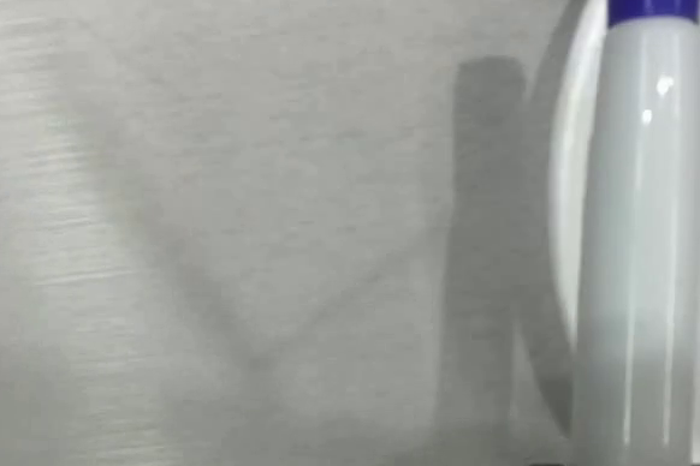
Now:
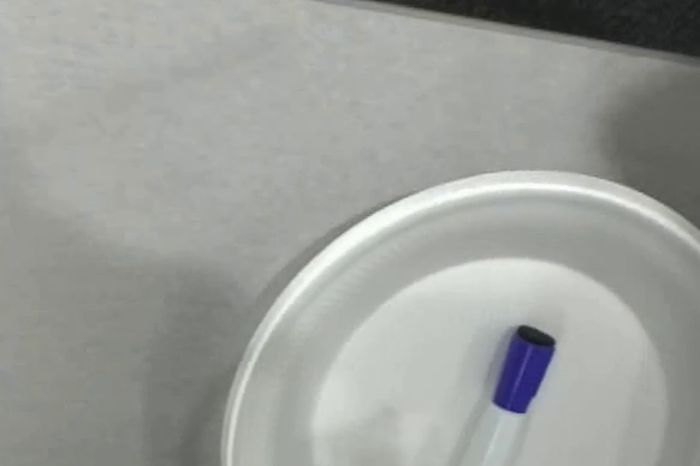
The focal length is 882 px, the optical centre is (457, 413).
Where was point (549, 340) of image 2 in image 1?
out of view
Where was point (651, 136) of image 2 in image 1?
out of view
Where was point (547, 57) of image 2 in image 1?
out of view
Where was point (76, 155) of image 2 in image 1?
out of view
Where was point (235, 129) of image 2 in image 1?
out of view
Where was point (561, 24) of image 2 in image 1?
out of view
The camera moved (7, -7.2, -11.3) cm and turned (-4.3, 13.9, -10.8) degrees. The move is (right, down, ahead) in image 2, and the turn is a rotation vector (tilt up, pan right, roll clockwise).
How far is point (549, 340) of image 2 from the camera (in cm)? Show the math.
In image 1: out of view, so can't triangulate
Estimated depth ≈ 34.7 cm
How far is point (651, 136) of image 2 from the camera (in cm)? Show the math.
In image 1: out of view, so can't triangulate
Estimated depth ≈ 33.2 cm
